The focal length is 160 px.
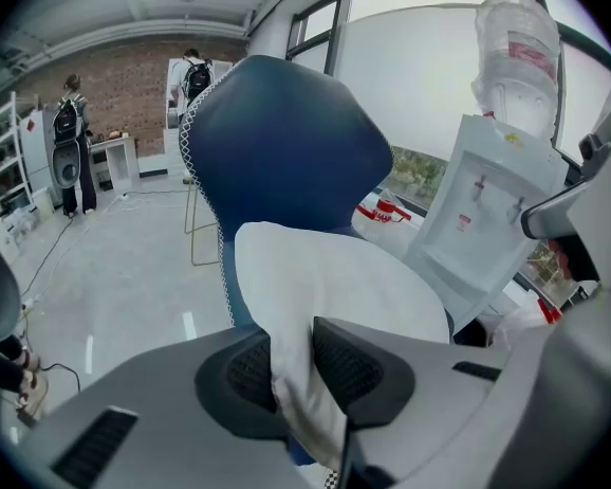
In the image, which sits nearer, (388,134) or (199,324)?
(199,324)

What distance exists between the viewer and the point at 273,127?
0.232 meters

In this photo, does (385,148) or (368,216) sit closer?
(385,148)

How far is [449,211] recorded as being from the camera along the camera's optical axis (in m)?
0.362

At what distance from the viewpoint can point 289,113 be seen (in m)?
0.237

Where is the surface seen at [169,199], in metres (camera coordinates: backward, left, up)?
(-1.427, 1.511, 0.493)

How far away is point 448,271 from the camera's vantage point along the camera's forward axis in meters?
0.363

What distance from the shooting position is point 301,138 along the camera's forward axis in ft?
0.874

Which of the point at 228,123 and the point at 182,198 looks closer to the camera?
the point at 228,123

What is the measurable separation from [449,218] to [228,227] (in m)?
0.575

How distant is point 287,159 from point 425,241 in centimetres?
45.7

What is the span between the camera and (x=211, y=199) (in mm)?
248

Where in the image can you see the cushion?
[335,289]

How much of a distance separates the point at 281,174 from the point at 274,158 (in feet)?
0.109

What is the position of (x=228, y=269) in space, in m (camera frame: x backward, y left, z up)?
(-0.280, 0.142, -0.047)

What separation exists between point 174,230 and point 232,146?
1216 millimetres

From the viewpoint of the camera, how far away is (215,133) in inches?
7.22

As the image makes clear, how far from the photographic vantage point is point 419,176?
1048mm
